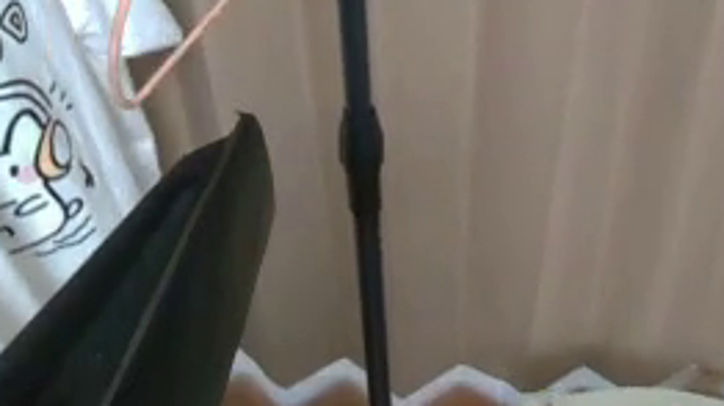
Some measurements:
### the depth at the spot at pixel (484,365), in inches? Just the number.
58.6

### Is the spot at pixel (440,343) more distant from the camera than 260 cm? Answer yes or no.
no

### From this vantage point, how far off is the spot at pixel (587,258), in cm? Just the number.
129.2

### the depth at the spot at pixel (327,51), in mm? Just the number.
1141

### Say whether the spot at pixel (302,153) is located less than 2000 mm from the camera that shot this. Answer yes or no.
yes

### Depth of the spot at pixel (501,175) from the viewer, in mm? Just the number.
1224

